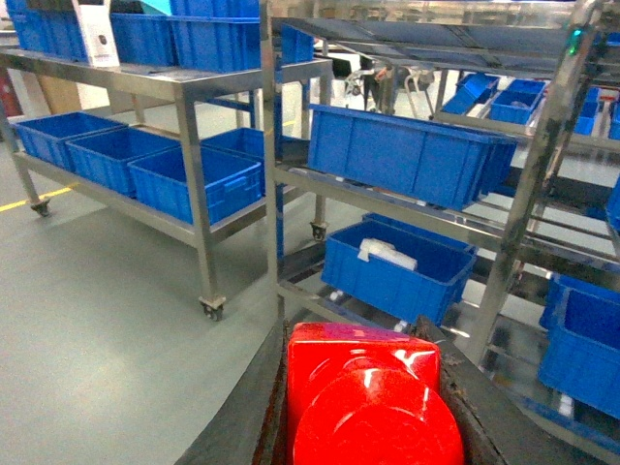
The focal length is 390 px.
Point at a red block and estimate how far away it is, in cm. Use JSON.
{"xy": [367, 397], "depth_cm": 6.8}
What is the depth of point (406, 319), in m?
1.190
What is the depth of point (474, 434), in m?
0.065
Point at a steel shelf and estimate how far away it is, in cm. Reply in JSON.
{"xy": [542, 174], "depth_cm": 72.0}
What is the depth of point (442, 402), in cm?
6.7
